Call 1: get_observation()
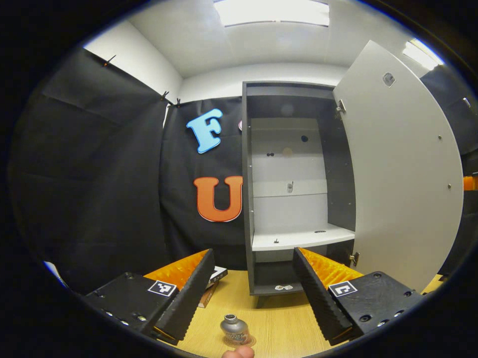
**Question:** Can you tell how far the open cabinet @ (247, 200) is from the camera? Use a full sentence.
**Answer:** The open cabinet @ (247, 200) lies at roughly 0.418 meters from the camera.

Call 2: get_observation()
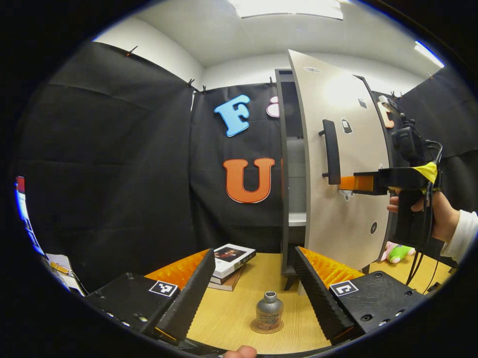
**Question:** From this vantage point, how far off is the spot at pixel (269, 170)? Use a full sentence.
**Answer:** The z-distance from the camera to the spot at pixel (269, 170) is 0.860 meters.

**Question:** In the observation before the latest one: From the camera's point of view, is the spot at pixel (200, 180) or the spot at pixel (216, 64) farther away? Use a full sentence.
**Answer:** Seen from the camera, of the spot at pixel (216, 64) and the spot at pixel (200, 180) the further one is the spot at pixel (216, 64).

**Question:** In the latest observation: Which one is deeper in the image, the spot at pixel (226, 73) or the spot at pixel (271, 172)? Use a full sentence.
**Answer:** Of the spot at pixel (271, 172) and the spot at pixel (226, 73), the one farther from the camera is the spot at pixel (226, 73).

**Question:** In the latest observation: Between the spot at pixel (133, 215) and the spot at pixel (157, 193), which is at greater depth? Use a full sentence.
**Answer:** Between the spot at pixel (157, 193) and the spot at pixel (133, 215), the one that lies farther from the camera is the spot at pixel (157, 193).

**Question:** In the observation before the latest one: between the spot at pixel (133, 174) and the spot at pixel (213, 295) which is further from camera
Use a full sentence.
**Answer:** Of the spot at pixel (133, 174) and the spot at pixel (213, 295), the one sitting further away is the spot at pixel (133, 174).

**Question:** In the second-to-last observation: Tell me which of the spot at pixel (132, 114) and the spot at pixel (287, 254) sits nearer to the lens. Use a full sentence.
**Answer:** The nearer to the camera, of the spot at pixel (132, 114) and the spot at pixel (287, 254), is the spot at pixel (287, 254).

